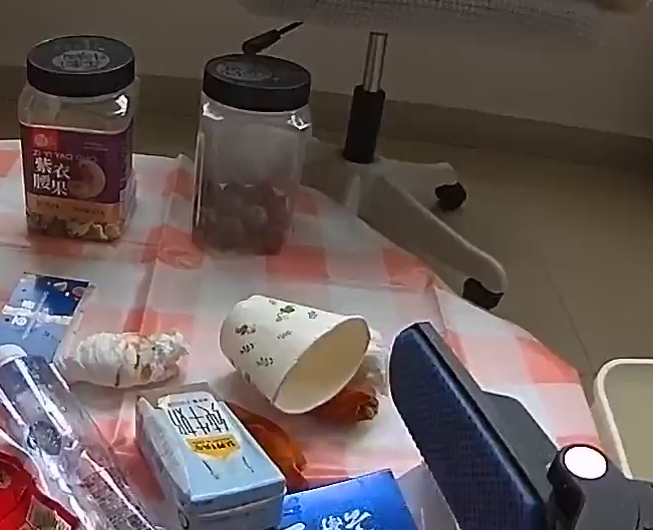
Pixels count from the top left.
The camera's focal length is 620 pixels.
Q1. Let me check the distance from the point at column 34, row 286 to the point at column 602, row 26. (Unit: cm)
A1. 69.0 cm

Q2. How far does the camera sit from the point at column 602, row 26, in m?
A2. 0.674 m

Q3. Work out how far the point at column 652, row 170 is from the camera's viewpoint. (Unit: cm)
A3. 159.9 cm

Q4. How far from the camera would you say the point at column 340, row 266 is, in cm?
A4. 56.8 cm

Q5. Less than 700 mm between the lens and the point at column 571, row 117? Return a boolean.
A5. False

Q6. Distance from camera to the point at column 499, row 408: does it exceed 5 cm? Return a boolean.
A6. True

